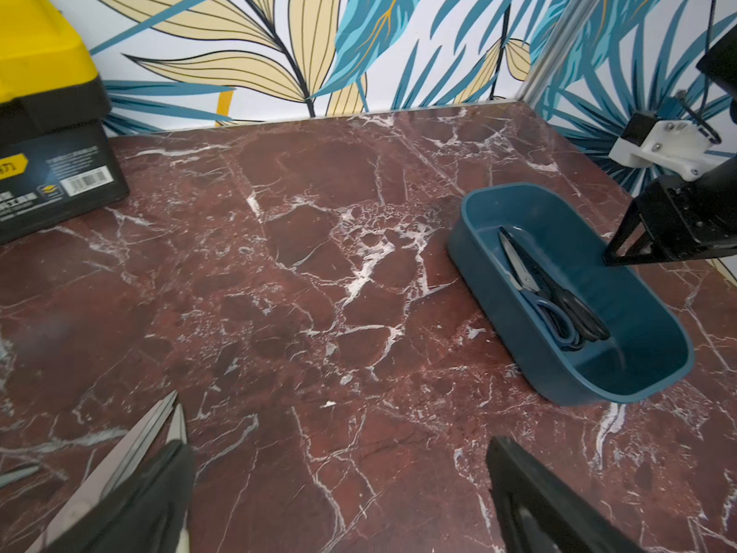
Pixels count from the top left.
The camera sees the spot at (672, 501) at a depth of 31.4 centimeters.
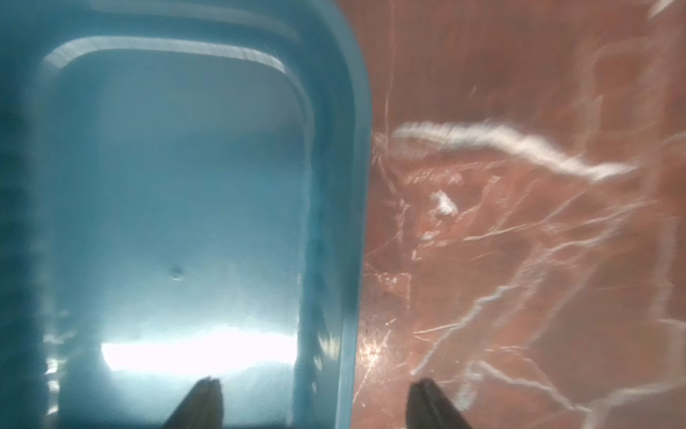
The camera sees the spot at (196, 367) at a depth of 19.2 centimeters.
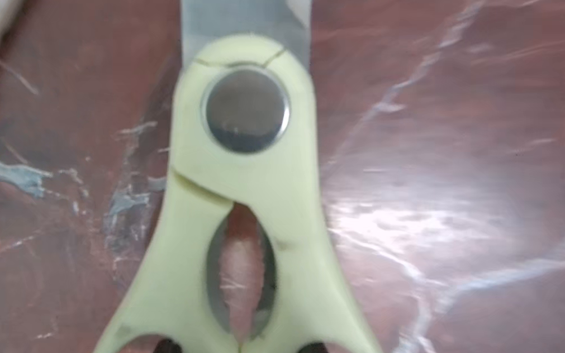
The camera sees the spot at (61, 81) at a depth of 9.9 centimeters.
